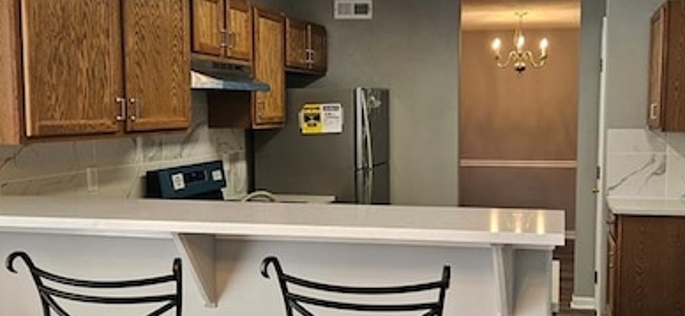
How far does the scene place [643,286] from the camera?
389 centimetres

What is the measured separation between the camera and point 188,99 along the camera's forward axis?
3.41m

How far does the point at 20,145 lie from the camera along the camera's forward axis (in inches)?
104

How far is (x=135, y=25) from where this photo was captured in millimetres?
3000

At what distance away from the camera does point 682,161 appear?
14.1 feet

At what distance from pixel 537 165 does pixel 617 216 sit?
13.2 ft

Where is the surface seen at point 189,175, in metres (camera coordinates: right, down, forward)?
(-0.86, 0.10, 4.00)

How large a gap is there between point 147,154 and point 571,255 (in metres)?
4.79

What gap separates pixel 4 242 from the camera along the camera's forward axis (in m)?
2.43

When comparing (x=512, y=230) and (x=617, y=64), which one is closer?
(x=512, y=230)

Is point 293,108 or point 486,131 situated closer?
point 293,108

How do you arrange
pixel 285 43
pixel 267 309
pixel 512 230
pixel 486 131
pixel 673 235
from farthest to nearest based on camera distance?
pixel 486 131 → pixel 285 43 → pixel 673 235 → pixel 267 309 → pixel 512 230

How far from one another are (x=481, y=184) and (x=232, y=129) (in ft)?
14.0

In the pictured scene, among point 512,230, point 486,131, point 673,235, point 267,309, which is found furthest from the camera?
point 486,131

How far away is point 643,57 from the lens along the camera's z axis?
4369 millimetres

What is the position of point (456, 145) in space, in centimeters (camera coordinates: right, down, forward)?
(87, -9, 513)

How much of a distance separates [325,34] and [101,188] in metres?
2.46

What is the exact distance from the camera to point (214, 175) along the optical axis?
4.24 m

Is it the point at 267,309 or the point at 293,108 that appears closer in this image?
the point at 267,309

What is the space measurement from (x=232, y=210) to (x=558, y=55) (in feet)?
20.5

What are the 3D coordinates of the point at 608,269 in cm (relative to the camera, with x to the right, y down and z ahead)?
(183, 77, 451)

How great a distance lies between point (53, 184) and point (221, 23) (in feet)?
4.06

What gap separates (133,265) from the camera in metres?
2.32
